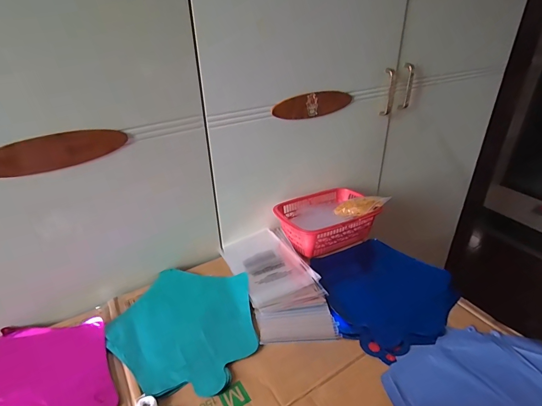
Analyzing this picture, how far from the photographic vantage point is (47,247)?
593mm

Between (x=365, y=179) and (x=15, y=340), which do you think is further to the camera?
(x=365, y=179)

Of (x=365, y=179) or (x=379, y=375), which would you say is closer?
(x=379, y=375)

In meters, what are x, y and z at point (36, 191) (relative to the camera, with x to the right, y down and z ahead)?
(-0.424, -0.020, 0.593)

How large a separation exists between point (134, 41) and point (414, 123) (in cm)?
117.0

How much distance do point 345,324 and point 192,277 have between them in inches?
11.30

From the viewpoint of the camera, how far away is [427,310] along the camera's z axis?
1.757ft

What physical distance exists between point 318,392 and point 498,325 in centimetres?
31.7

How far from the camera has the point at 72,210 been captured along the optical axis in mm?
642

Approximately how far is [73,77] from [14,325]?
48.3 cm

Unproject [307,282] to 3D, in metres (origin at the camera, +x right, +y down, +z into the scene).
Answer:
(0.067, 0.144, 0.594)

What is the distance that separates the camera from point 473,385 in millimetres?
434

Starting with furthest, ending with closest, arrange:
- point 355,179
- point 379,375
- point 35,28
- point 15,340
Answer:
1. point 355,179
2. point 35,28
3. point 15,340
4. point 379,375

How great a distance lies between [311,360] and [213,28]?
0.835 meters

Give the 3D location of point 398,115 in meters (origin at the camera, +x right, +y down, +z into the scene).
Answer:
(0.317, -0.219, 0.815)

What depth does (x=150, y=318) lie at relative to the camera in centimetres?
53.7

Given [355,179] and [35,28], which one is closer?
[35,28]

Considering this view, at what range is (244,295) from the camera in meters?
0.564

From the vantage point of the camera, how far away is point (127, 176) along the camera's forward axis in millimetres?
700

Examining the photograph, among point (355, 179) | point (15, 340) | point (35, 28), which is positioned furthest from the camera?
point (355, 179)

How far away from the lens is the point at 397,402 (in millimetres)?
416

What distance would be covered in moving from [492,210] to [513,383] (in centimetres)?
243.3

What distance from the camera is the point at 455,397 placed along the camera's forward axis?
0.424 meters
